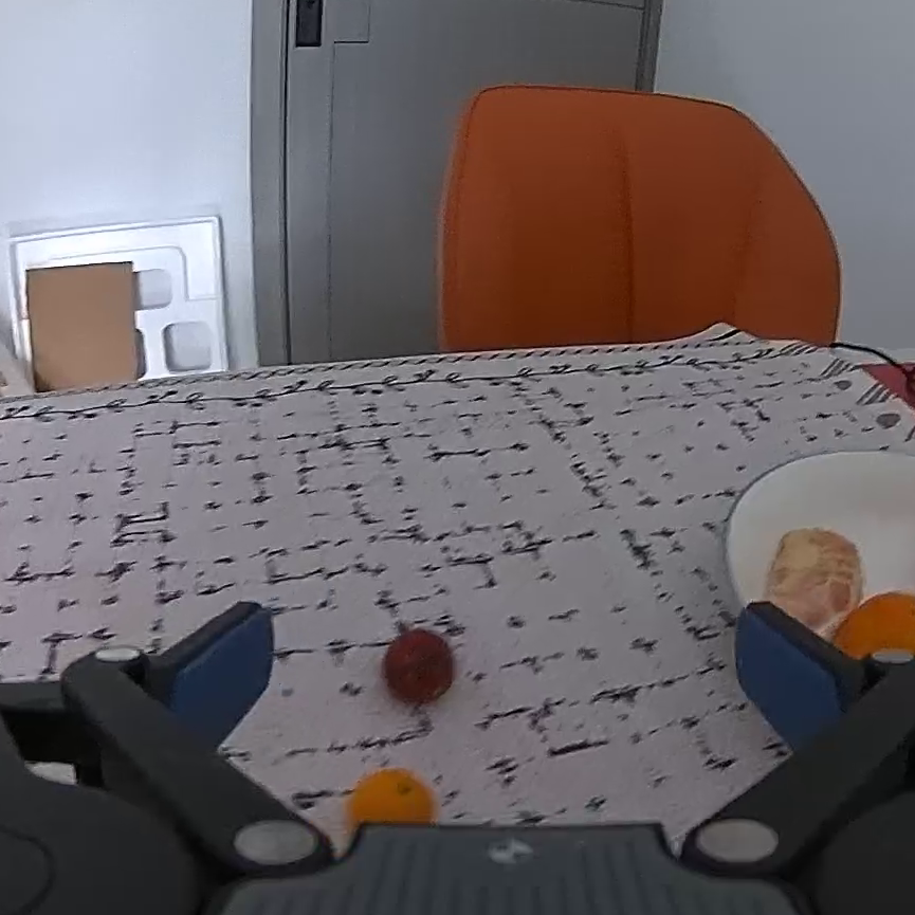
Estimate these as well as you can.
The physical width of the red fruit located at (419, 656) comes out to 0.024 metres.
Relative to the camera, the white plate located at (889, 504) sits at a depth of 0.342 metres.
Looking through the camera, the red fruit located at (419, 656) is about 0.249 metres away.
